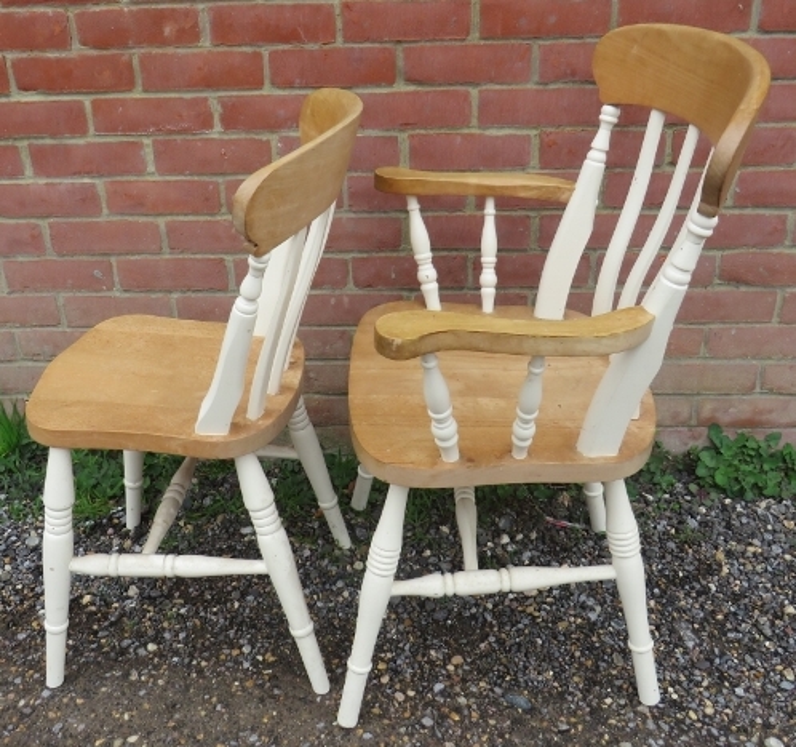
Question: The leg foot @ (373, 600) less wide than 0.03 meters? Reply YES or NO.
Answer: NO

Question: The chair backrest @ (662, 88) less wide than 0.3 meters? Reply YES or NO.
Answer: NO

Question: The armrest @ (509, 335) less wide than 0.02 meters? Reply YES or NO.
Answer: NO

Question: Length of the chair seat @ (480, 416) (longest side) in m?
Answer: 0.49 meters

